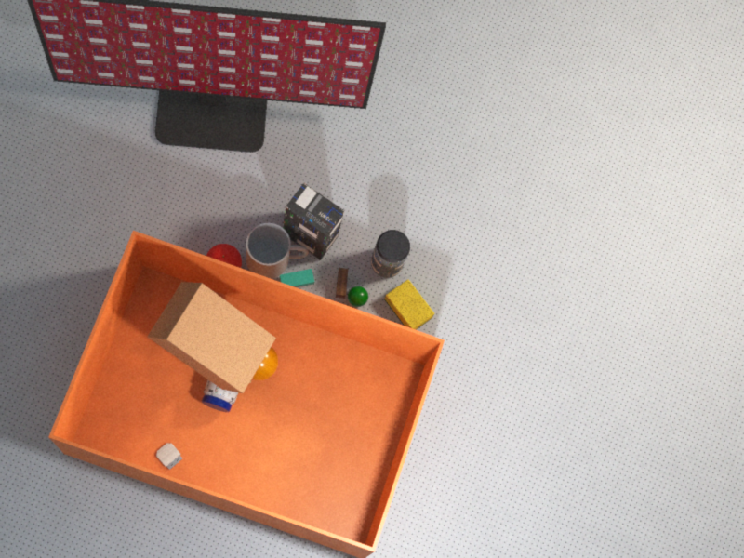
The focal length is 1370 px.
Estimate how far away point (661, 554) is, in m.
2.644
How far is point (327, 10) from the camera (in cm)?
287.1
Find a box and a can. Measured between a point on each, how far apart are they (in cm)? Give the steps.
Box: at (312, 220), depth: about 256.5 cm
Can: at (390, 253), depth: about 262.0 cm
Gap across the image: about 15.7 cm
Depth gap = 262.0 - 256.5 = 5.5 cm
Straight-line distance = sqrt(gap across the image^2 + depth gap^2) = sqrt(15.7^2 + 5.5^2) = 16.6 cm
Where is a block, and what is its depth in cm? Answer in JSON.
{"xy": [341, 283], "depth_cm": 269.7}
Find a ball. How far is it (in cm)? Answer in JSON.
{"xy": [357, 296], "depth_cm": 267.7}
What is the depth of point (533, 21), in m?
2.909
